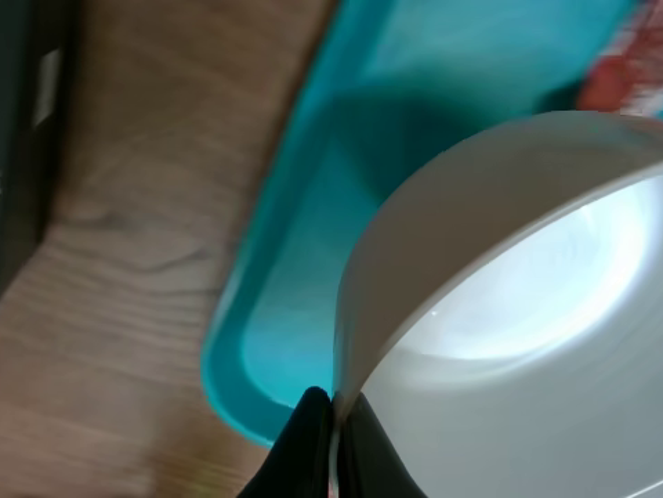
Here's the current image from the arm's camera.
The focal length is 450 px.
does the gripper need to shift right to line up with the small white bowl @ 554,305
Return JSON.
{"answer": true}
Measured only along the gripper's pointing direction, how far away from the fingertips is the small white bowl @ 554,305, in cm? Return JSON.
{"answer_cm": 4.9}
